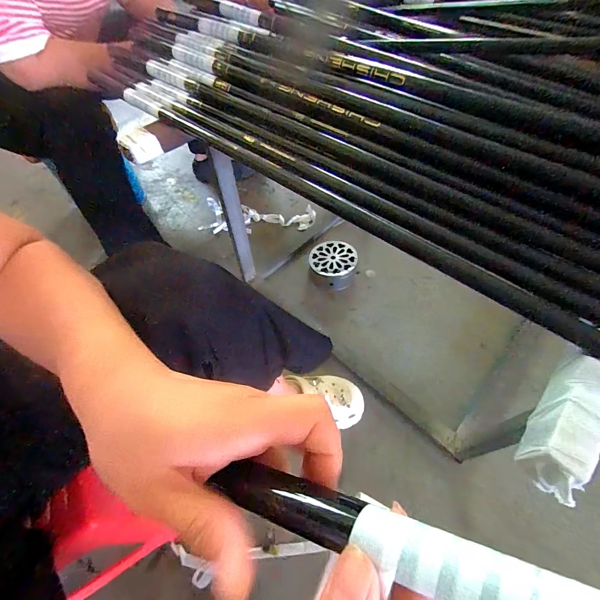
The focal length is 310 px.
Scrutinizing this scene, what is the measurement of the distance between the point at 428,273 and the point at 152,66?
747 millimetres

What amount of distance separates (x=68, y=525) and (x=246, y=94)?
55.5 centimetres

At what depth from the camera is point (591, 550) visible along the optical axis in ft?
1.902

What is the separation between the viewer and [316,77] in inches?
13.98

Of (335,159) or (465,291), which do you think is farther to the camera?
(465,291)

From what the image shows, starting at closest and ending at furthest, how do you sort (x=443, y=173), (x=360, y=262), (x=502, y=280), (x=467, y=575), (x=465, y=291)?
(x=467, y=575), (x=502, y=280), (x=443, y=173), (x=465, y=291), (x=360, y=262)

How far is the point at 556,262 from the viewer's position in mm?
239

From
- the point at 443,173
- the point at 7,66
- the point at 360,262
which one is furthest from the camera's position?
the point at 360,262

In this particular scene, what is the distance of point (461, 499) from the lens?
24.17 inches

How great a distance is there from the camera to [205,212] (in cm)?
105.1

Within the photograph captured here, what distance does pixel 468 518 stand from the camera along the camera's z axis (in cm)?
60.5

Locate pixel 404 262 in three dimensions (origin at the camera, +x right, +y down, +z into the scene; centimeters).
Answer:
(29.8, -10.6, 88.3)

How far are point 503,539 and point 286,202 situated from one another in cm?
104.3

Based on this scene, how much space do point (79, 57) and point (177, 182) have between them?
22.26 inches

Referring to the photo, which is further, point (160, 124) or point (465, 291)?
point (465, 291)

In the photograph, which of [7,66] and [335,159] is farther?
[7,66]

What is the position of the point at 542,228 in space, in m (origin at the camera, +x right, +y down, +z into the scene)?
(0.198, -0.058, 0.252)

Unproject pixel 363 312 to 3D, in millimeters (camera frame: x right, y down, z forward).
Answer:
(172, 35, 838)

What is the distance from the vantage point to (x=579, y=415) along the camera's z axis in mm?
182

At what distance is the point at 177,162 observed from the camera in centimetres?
115.6

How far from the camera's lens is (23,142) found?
75.5 cm

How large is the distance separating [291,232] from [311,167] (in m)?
0.698

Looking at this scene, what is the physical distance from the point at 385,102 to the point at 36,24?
61.9 cm
